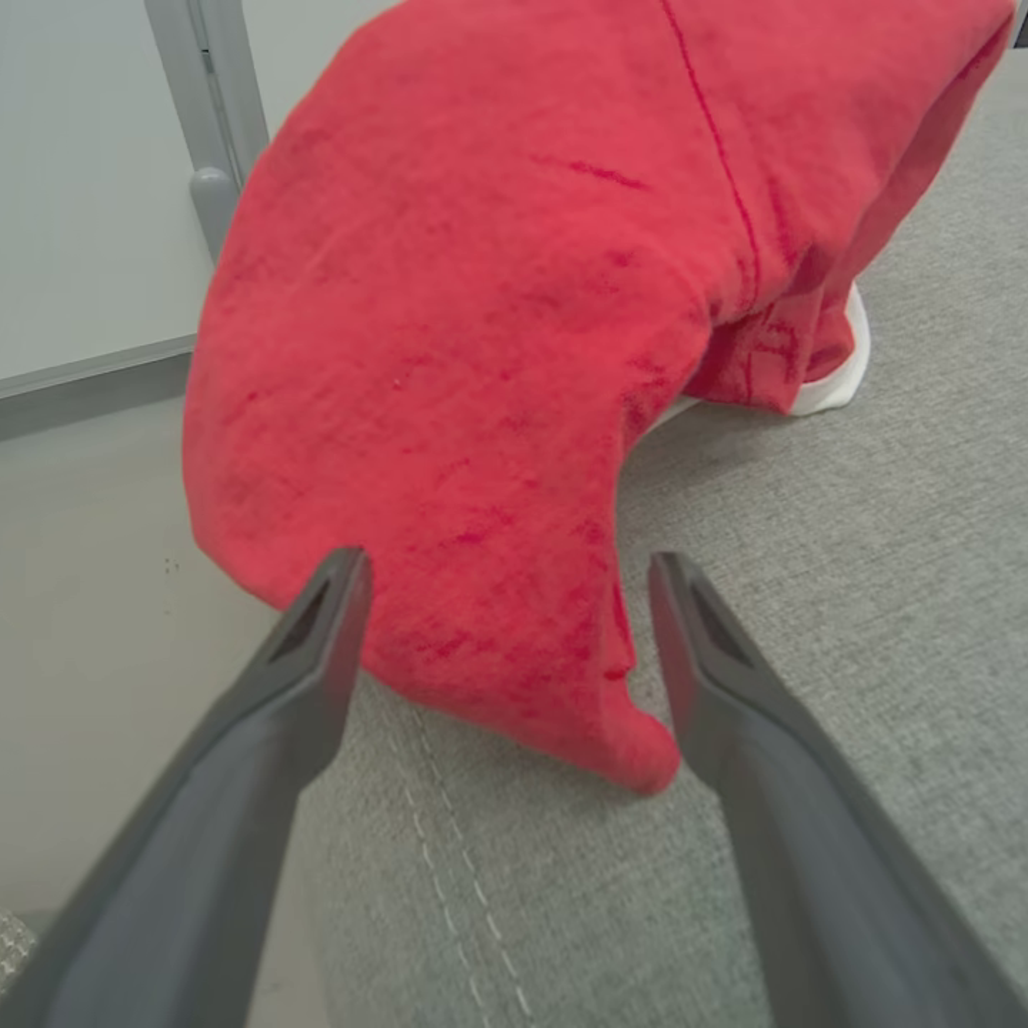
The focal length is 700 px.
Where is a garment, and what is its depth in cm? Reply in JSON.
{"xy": [580, 194], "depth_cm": 11.1}
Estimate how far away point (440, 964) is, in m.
0.135
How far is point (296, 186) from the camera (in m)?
0.144
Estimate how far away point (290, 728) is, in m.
0.079
